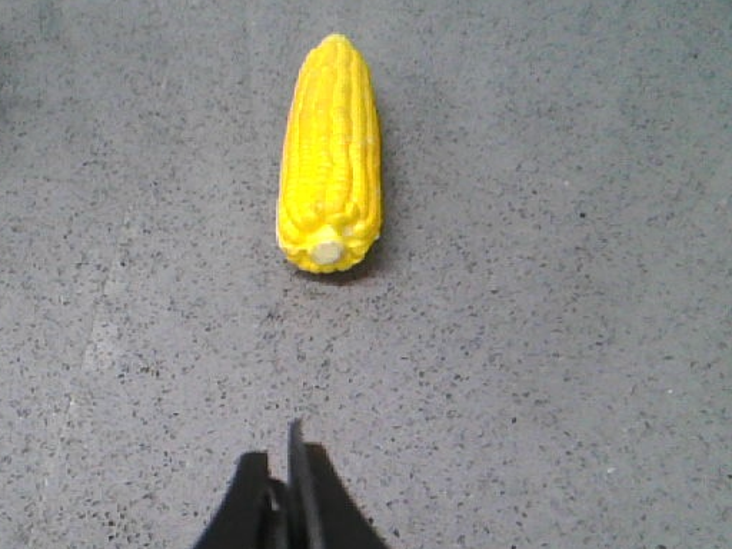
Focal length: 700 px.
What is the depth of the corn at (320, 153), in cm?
33.5
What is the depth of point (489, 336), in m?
0.319
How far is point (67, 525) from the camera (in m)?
0.271
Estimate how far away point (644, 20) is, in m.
0.476
